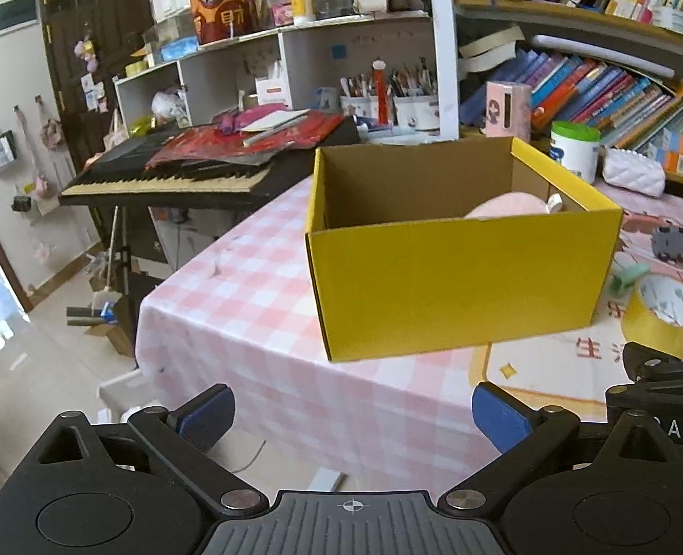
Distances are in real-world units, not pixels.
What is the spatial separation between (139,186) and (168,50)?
1.840 feet

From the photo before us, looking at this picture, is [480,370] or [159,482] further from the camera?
[480,370]

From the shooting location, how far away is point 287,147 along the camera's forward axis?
0.687m

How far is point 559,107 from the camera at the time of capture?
2.124ft

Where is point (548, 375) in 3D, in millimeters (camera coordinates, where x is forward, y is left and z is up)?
(263, -162, -76)

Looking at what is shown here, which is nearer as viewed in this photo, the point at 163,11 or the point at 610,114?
the point at 610,114

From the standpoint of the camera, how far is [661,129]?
0.545 meters

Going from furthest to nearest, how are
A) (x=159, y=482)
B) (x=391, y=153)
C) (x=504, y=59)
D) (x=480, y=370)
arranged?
1. (x=504, y=59)
2. (x=391, y=153)
3. (x=480, y=370)
4. (x=159, y=482)

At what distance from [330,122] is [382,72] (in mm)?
155

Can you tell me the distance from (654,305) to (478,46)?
23.73 inches

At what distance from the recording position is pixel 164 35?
98.5cm

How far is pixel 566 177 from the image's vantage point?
305 mm

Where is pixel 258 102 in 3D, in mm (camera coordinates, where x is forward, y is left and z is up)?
(989, 236, 494)

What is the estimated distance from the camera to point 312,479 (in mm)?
949

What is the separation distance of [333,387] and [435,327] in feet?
0.323

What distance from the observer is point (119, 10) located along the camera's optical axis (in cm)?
122.2

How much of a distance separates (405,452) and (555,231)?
0.744 feet

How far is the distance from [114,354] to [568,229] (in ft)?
5.708

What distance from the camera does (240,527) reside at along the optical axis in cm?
5.1

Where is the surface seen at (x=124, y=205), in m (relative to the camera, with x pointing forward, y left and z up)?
(0.844, 0.544, 0.185)

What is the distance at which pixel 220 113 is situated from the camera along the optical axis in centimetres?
111.7

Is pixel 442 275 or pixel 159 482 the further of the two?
pixel 442 275

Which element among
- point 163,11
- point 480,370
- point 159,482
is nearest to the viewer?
point 159,482
